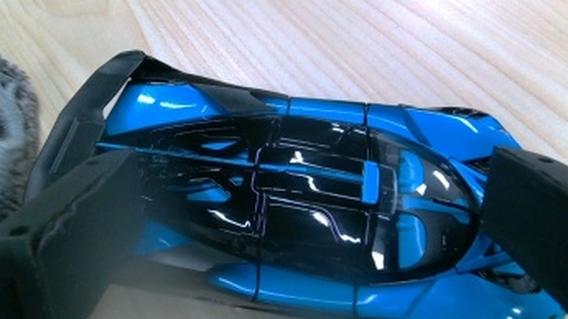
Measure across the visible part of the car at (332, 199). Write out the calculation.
Physical size ≈ 6.2 cm
Edge pixels: (314, 309), (349, 102)
Size in pixels = √((349 - 314)² + (309 - 102)²) = 210 px
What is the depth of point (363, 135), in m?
0.101
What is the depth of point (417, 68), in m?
0.151
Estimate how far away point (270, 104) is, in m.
0.111
